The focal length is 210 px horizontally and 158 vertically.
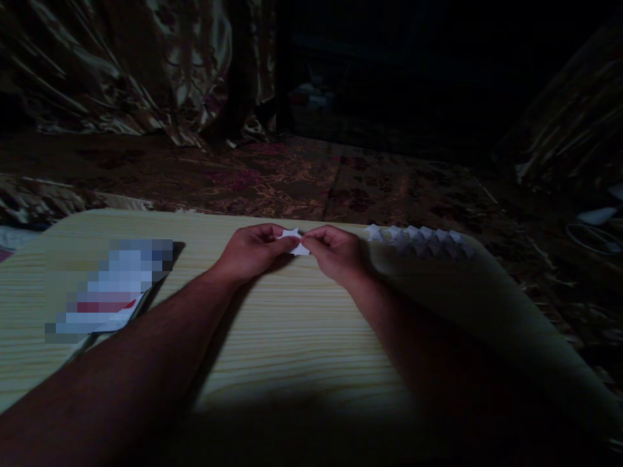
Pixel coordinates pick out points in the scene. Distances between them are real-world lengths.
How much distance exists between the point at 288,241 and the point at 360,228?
186 millimetres

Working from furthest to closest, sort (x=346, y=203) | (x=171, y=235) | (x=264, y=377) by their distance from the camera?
(x=346, y=203) > (x=171, y=235) > (x=264, y=377)

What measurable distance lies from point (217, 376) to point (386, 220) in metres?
0.696

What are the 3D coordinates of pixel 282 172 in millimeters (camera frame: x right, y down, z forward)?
(-127, -358, 917)

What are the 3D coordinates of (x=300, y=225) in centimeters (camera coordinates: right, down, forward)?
(-1.9, -1.9, 39.1)

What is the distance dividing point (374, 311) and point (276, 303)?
129mm

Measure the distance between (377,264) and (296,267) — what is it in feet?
0.469

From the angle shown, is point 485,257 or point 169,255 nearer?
point 169,255

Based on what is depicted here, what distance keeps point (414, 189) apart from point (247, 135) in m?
0.920

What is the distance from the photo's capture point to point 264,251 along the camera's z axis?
10.28 inches

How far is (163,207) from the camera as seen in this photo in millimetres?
665

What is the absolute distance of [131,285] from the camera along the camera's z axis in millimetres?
292

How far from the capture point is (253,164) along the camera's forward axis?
930 millimetres

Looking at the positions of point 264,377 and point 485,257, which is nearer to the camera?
point 264,377

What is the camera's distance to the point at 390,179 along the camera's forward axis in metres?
0.999

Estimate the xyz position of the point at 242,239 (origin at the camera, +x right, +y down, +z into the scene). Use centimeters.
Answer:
(-8.9, 1.1, 26.9)

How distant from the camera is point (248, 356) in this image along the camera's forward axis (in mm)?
232

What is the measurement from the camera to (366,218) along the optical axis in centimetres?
74.0

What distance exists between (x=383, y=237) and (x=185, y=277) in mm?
351

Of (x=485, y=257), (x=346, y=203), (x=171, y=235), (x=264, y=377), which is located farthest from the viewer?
(x=346, y=203)

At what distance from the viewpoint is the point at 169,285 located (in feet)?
0.949

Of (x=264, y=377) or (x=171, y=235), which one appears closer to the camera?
(x=264, y=377)

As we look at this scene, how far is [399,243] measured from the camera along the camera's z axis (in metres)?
0.400
